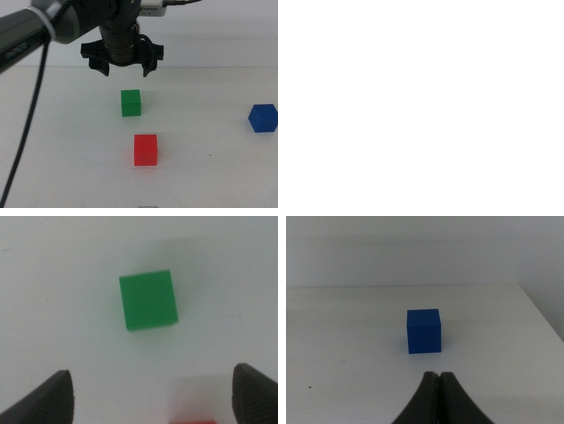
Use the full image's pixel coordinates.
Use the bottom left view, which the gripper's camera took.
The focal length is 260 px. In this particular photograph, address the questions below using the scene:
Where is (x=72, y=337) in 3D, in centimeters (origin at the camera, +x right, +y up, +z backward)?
(-7.5, -2.0, -30.1)

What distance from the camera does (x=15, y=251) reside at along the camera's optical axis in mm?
320

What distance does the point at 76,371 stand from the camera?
29.6 cm

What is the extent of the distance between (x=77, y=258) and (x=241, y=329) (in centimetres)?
20.6

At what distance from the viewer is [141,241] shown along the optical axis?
31.3cm

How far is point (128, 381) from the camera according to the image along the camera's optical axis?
291mm

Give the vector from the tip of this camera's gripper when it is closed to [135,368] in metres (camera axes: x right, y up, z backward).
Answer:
(-0.013, -0.025, -0.174)

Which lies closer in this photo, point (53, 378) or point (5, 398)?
point (53, 378)

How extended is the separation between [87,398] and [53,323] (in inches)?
3.67

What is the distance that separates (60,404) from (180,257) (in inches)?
9.64

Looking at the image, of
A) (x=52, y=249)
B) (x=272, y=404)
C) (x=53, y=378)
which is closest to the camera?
(x=272, y=404)

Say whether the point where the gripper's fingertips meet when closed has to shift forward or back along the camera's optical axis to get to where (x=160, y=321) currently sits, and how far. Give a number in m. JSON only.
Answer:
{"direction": "forward", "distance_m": 0.135}

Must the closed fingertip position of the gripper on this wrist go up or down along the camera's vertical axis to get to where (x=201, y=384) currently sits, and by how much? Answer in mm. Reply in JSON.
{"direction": "down", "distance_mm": 42}

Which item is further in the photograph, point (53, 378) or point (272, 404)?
point (53, 378)

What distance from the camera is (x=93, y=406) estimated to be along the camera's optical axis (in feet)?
0.951

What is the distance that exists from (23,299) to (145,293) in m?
0.150

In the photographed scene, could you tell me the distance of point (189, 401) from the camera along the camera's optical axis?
284 mm

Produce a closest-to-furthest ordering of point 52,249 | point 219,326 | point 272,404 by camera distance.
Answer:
1. point 272,404
2. point 219,326
3. point 52,249

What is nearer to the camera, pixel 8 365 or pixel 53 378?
pixel 53 378

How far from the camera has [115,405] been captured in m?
0.289

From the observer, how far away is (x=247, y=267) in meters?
0.301

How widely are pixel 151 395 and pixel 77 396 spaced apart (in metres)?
0.081

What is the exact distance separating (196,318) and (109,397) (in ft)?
0.431

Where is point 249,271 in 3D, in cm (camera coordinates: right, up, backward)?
(12.8, 5.6, -30.0)

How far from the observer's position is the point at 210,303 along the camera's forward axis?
11.74 inches

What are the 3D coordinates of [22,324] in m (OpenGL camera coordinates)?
(-0.133, -0.006, -0.306)

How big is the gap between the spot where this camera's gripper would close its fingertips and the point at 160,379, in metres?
0.176
